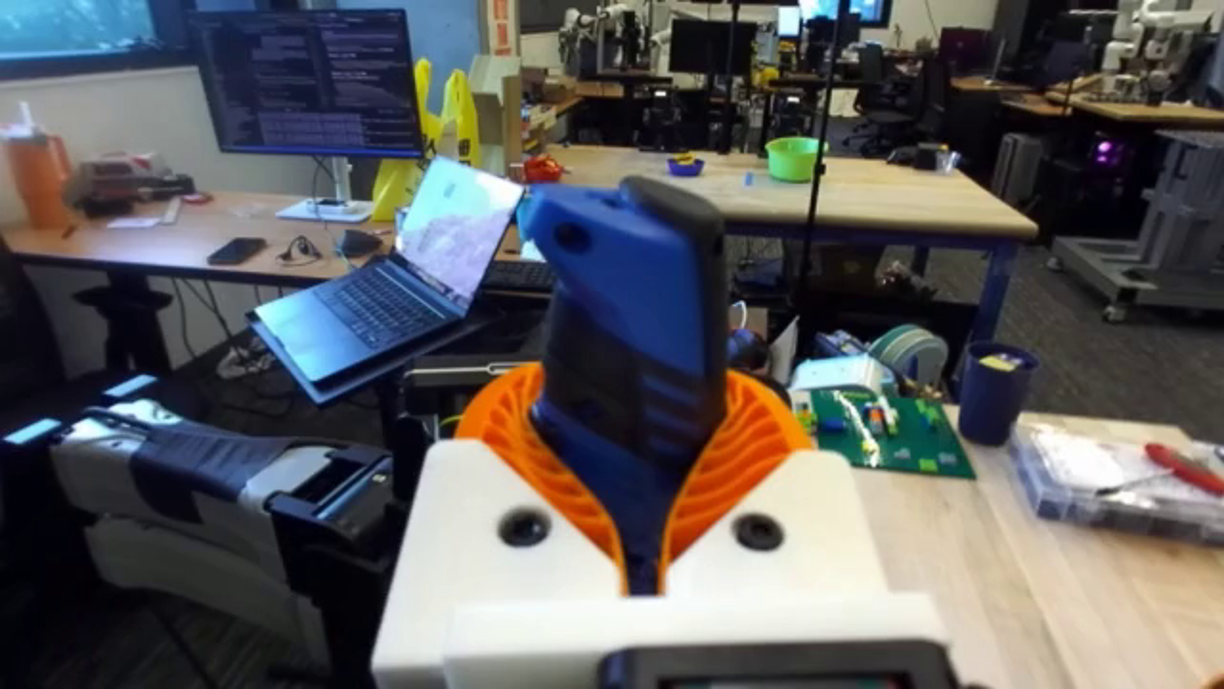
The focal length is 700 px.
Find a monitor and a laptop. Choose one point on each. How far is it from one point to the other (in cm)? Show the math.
Monitor: pixel (303, 69), depth ≈ 180.3 cm
Laptop: pixel (396, 299), depth ≈ 112.7 cm
Gap in the image plane ≈ 77.7 cm
Depth gap = 180.3 - 112.7 = 67.6 cm
Distance = √(gap in the image plane² + depth gap²) = √(77.7² + 67.6²) = 103.0 cm
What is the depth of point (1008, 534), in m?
0.65
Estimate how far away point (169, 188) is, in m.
2.14
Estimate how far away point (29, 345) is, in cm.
172.9
